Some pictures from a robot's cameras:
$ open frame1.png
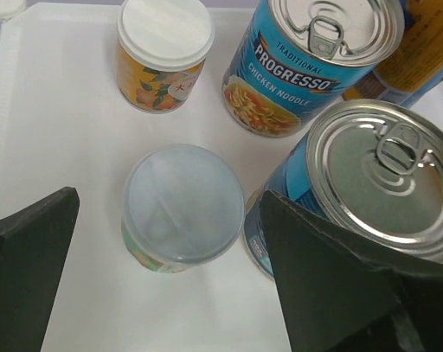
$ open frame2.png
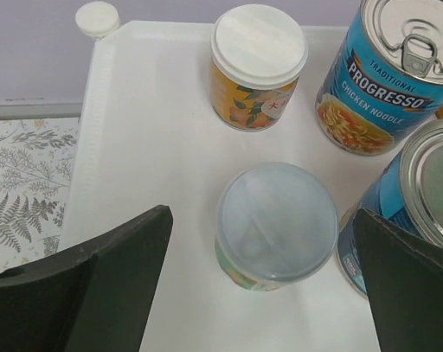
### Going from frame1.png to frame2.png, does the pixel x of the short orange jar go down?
no

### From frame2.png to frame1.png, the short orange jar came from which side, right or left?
right

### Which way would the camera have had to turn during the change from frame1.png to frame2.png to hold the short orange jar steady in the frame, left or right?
right

